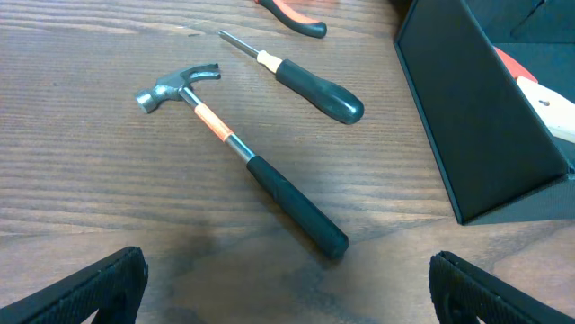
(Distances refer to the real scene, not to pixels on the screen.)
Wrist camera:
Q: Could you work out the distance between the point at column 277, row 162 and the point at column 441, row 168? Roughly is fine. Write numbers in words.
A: five inches
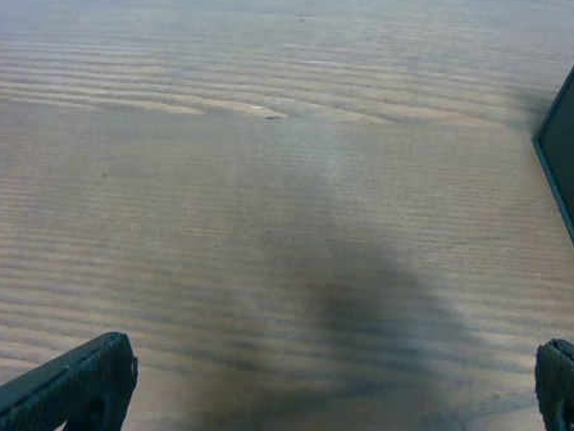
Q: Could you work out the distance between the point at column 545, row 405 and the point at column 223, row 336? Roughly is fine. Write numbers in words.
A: six inches
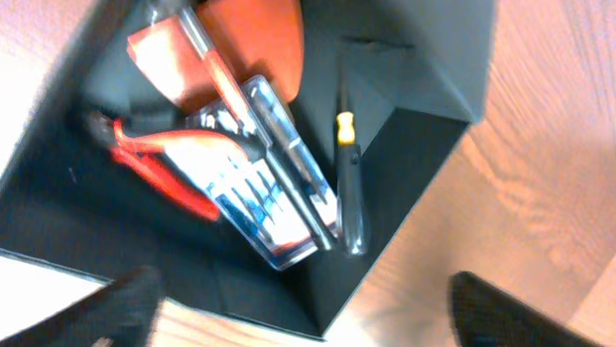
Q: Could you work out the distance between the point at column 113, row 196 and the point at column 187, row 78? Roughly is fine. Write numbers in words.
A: three inches
